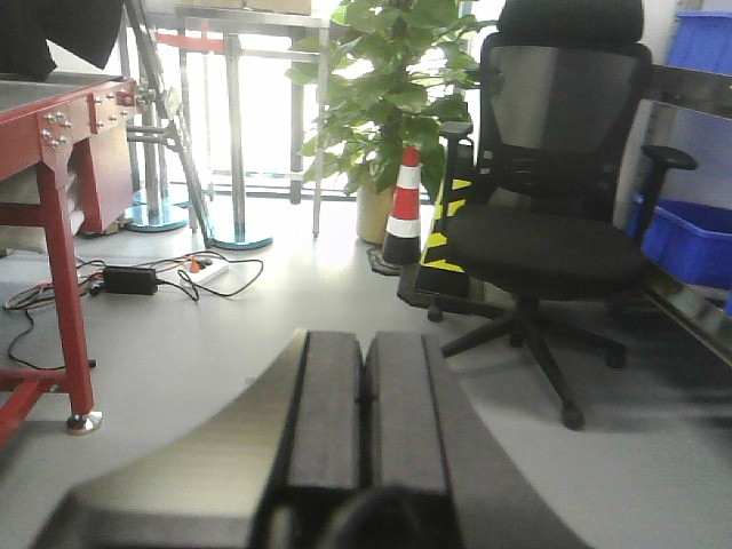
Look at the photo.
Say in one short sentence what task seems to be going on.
No clear task is under way; the gripper is just facing across a workshop floor with nothing evidently in its grasp.
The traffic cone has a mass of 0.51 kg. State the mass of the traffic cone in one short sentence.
The traffic cone has a mass of 0.51 kg.
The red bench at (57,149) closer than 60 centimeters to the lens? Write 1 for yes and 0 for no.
0
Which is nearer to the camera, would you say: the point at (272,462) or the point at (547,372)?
the point at (272,462)
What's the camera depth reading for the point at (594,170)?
~169 centimeters
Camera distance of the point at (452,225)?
~155 centimeters
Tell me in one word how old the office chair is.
Unknown
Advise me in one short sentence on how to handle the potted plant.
Hold it by its pot and keep it upright so that the leaves and stems aren't damaged.
